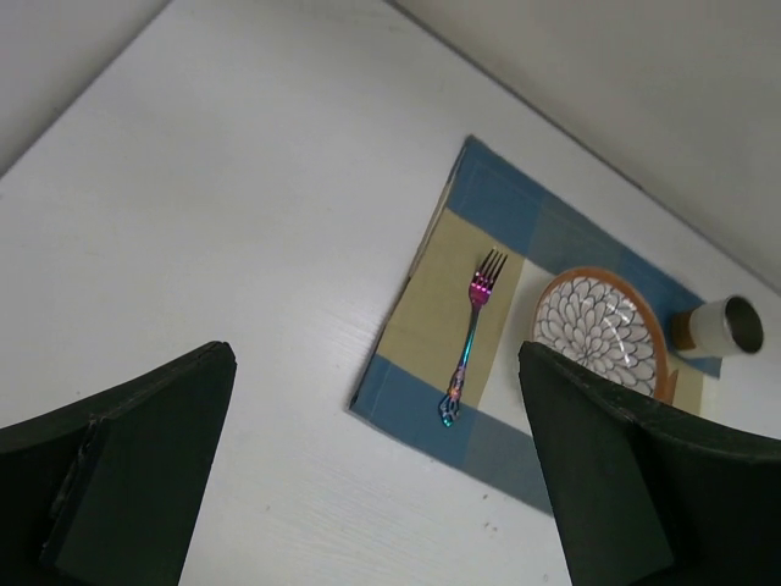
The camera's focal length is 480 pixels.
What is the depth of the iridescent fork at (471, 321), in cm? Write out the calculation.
Physical span ≈ 21.1 cm
Endpoints: (441, 421), (495, 248)
Span in pixels = √((495 - 441)² + (421 - 248)²) = 181 px
Depth = focal length × physical span / span in pixels = 480 × 21.1 / 181 = 56.0 cm
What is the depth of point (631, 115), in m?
0.621
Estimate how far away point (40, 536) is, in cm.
6.9
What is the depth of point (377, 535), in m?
0.440
